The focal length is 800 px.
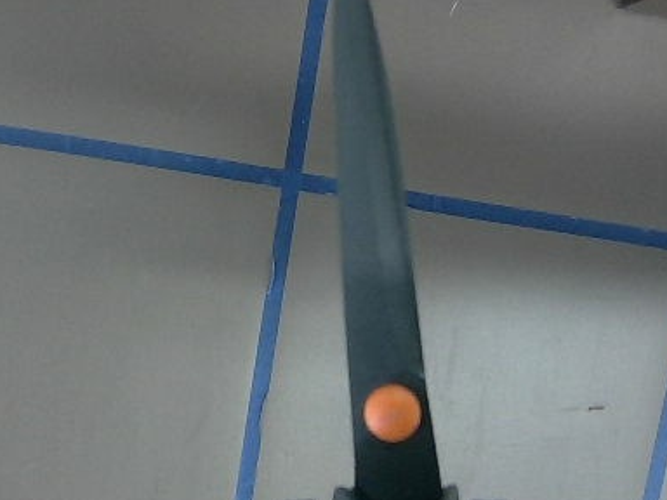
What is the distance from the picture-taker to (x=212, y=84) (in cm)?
43.5

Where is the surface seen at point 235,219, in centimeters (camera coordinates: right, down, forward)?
(-5.4, -1.7, 44.5)

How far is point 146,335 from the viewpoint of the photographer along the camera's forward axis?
0.45 meters

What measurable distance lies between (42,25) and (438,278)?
0.26m

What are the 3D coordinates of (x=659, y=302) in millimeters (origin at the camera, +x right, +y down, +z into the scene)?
(187, 31, 462)

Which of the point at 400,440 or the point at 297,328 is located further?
the point at 297,328

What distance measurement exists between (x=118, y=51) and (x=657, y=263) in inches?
12.68

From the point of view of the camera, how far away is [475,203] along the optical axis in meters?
0.45

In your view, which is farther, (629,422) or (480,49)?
(629,422)

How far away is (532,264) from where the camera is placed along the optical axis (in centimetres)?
45.6

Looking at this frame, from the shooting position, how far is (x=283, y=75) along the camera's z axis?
1.432 ft

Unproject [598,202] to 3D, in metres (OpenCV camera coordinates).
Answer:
(0.149, -0.027, 0.453)

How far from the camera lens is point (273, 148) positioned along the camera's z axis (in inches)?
17.36

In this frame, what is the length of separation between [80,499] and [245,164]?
21.5 cm

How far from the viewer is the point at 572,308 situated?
460mm

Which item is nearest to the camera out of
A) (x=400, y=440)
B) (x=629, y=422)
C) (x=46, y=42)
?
(x=400, y=440)

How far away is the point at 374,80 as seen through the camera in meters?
0.17

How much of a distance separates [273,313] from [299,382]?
0.141ft

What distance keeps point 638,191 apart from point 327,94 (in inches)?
7.22

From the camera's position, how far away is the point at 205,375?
0.46 metres

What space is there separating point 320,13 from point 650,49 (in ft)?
0.60

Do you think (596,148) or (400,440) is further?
(596,148)

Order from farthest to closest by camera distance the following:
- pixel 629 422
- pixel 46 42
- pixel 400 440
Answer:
pixel 629 422, pixel 46 42, pixel 400 440
